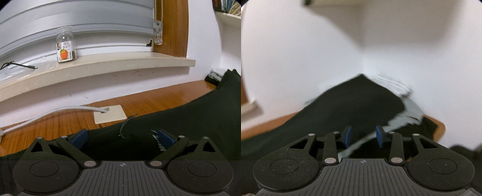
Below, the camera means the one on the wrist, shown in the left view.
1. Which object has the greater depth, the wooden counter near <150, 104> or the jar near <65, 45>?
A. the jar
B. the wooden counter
B.
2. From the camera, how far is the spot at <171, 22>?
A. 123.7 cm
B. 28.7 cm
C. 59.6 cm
B.
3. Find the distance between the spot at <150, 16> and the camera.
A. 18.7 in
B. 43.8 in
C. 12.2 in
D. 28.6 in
C.
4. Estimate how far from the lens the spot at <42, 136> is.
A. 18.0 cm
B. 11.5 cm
A.
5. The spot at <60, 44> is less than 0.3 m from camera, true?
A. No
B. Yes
B.
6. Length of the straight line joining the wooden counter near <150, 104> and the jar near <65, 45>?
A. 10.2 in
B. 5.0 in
A.
